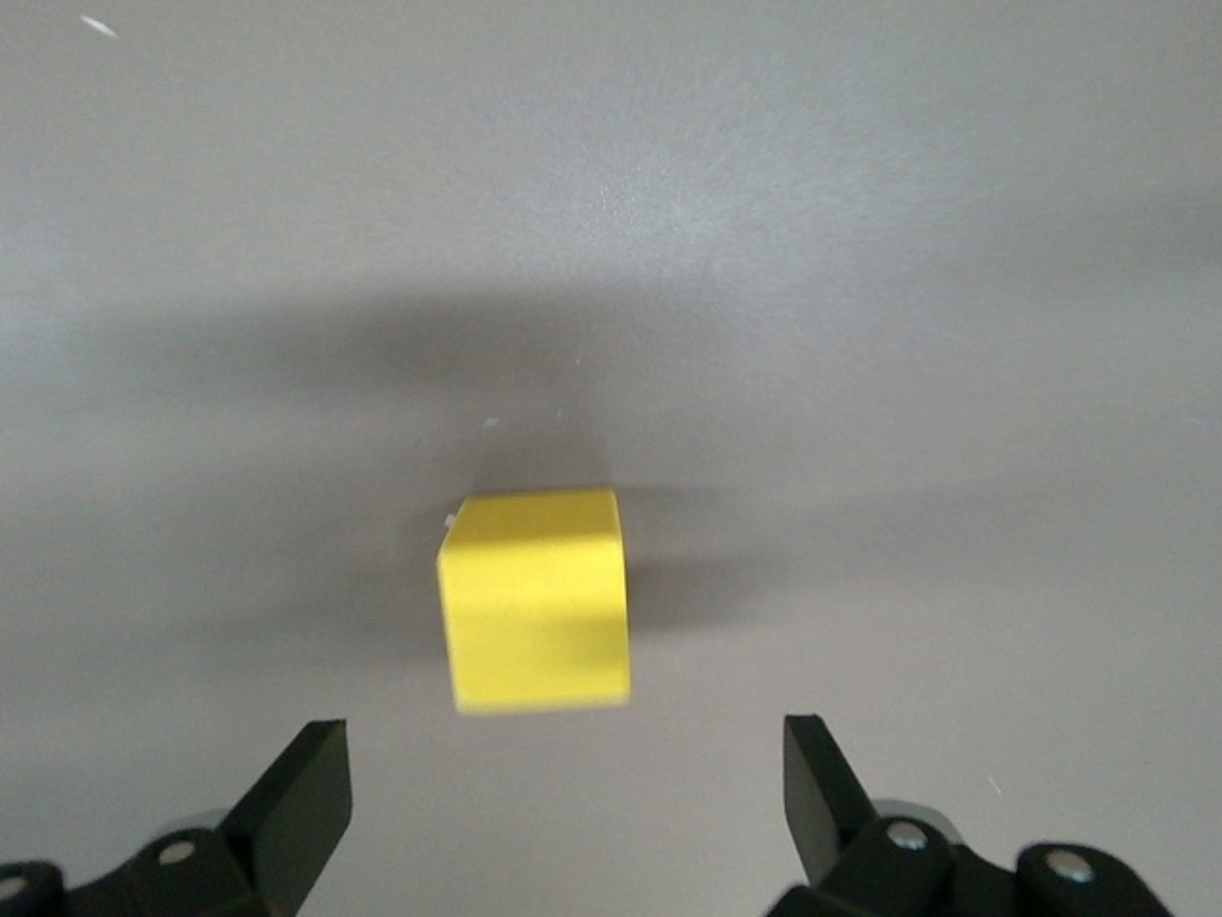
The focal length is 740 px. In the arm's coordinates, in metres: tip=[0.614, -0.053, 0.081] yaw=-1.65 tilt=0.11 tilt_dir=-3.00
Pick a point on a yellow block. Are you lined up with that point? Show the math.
Yellow block: pixel (527, 562)
Going straight down, the gripper lands at: (571, 636)
Offset right in the image ≈ -0.012 m
Offset up in the image ≈ 0.022 m
Image right, in the arm's axes = (cos(yaw), sin(yaw)) = (cos(-1.65), sin(-1.65)) = (-0.079, -0.997)
Image up, in the arm's axes = (-sin(yaw), cos(yaw)) = (0.997, -0.079)
Move = offset right × image right + offset up × image up = -0.012 × (-0.079, -0.997) + 0.022 × (0.997, -0.079) = (0.023, 0.010) m
New position = tip + move = (0.614, -0.053) + (0.023, 0.010) = (0.637, -0.043) m
Length of the move = √(0.023² + 0.010²) = 0.025 m
Lined up (within 0.02 m)? 0.025 ≥ 0.02, so no
